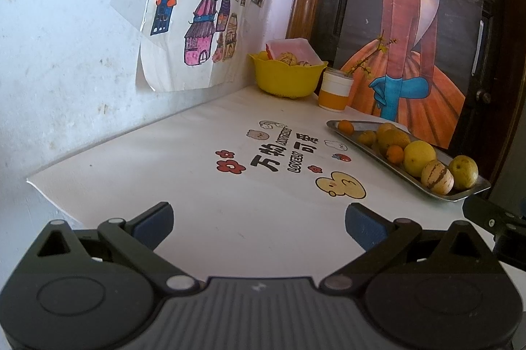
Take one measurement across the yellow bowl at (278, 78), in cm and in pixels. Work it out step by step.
Actual span ≈ 16.7 cm
Edges: (255, 70), (318, 81)
Apparent span = √((318 - 255)² + (81 - 70)²) = 64 px
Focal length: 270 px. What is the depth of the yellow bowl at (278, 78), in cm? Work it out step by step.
Distance from the camera = focal length × actual span / apparent span = 270 × 16.7 / 64 = 70.5 cm
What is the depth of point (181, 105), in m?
0.424
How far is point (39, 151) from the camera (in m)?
0.174
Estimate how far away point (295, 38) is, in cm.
78.8
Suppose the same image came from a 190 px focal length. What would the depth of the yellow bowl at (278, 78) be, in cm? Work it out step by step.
Distance from the camera = focal length × actual span / apparent span = 190 × 16.7 / 64 = 49.6 cm
